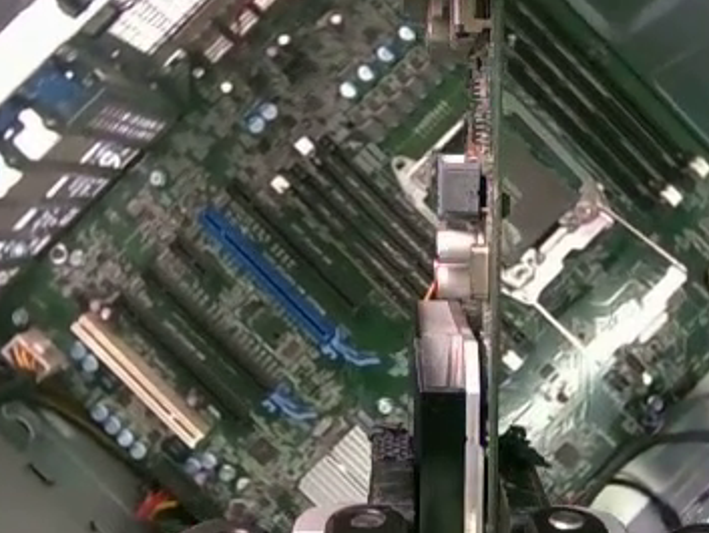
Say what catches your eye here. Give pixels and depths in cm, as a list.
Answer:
- gpu [452,389]: 13.4 cm
- motherboard [276,188]: 38.6 cm

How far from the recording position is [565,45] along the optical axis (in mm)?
391

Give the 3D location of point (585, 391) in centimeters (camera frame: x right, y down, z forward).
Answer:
(12.0, 6.4, 40.7)

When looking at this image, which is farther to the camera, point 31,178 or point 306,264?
point 306,264

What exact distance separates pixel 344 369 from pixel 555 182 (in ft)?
0.474

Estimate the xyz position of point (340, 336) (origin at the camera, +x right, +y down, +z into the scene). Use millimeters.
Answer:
(-6, 35, 403)

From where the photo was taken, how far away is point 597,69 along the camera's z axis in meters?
0.391

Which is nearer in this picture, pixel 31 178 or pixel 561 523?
pixel 561 523

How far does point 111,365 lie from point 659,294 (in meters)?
0.267

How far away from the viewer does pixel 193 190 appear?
1.346 ft

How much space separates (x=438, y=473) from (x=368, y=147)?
11.33 inches

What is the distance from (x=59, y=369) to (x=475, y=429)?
13.02 inches

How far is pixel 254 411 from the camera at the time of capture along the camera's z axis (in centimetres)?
41.7

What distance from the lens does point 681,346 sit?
403 millimetres

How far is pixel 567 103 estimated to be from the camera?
1.294 feet

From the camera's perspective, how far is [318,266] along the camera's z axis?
1.328 ft

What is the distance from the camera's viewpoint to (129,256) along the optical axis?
415mm
